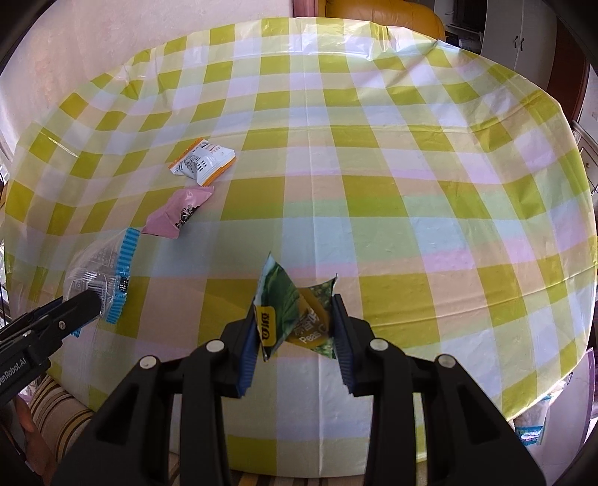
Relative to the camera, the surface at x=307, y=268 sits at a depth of 16.8 centimetres.
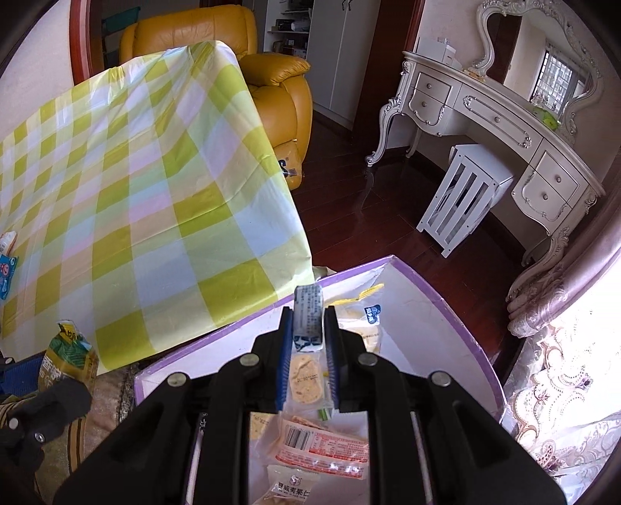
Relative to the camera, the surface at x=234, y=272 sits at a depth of 19.5 centimetres.
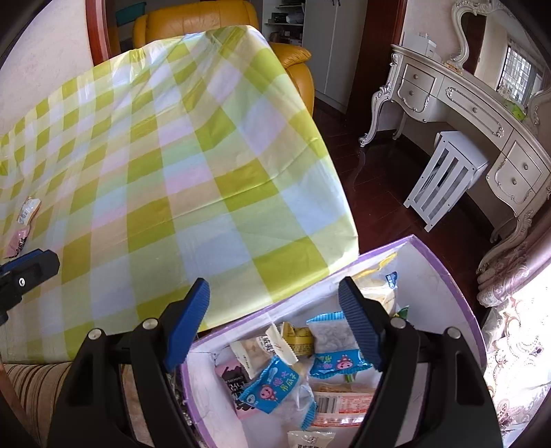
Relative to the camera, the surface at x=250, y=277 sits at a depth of 17.0 centimetres.
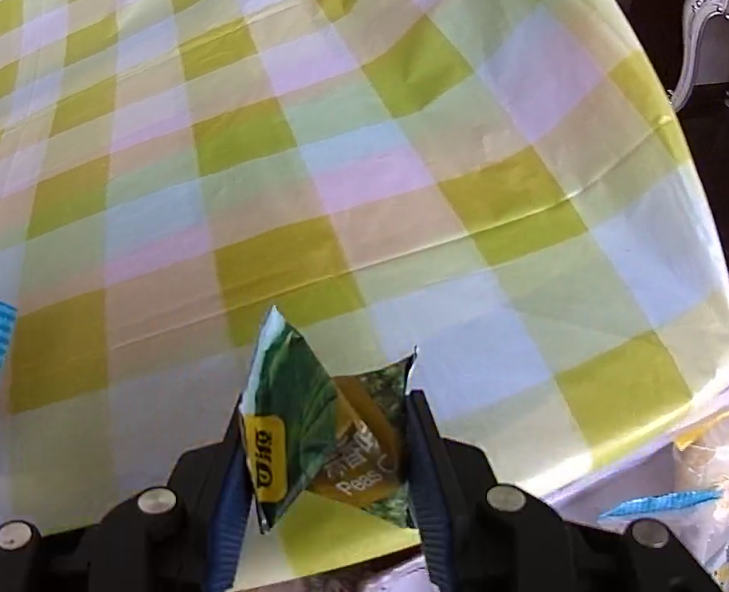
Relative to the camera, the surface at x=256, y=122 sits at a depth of 27.6 centimetres.
